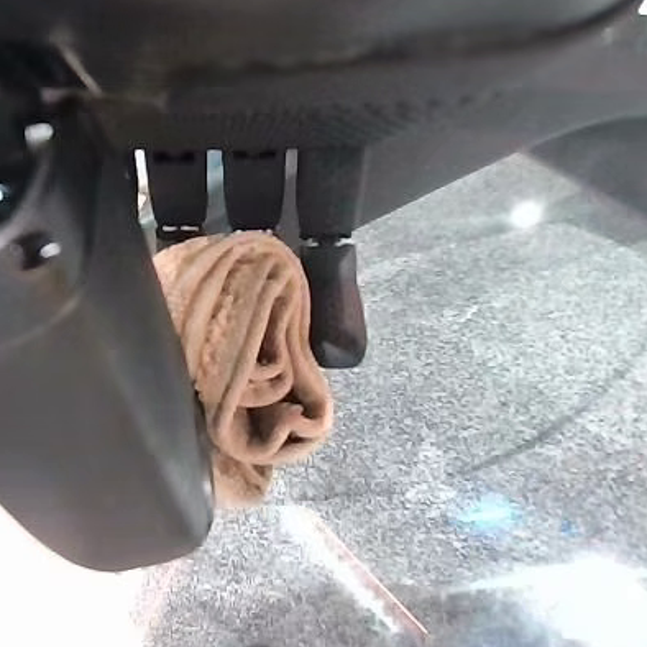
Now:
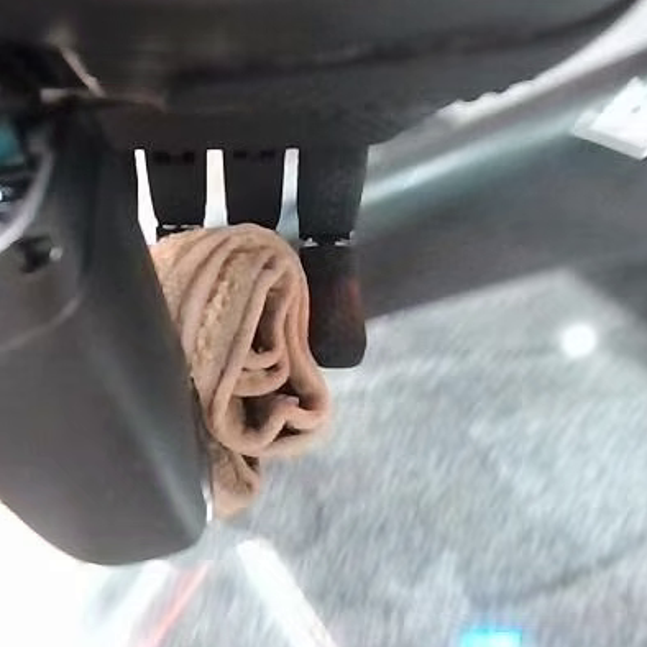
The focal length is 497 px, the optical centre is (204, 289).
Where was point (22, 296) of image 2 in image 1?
on the gripper
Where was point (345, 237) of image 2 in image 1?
on the gripper
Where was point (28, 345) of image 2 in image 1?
on the gripper
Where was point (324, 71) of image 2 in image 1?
on the gripper
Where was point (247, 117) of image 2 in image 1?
on the gripper
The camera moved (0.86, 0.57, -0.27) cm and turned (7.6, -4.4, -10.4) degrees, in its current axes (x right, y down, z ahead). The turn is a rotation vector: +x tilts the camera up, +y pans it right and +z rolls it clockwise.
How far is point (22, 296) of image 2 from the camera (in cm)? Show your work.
Match in image 1: it moves with the camera, so can't triangulate
Estimated depth ~ 5.6 cm
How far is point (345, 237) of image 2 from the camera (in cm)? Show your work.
Match in image 1: it moves with the camera, so can't triangulate
Estimated depth ~ 13.3 cm
